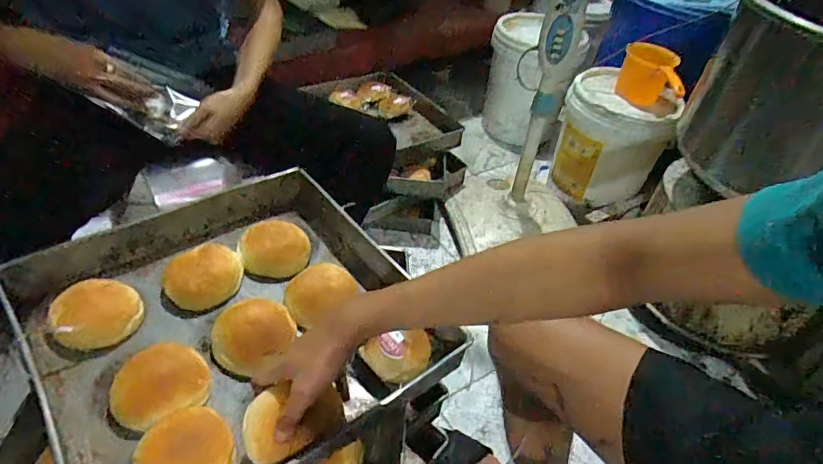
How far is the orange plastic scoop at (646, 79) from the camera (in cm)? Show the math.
Opposite edges: (615, 87), (684, 87)
Actual size ≈ 19.7 cm
Size in the image = 684 - 615 = 69 px
Focal length ≈ 500 px
Distance from the camera = focal length × actual size / size in the image = 500 × 19.7 / 69 = 142.8 cm
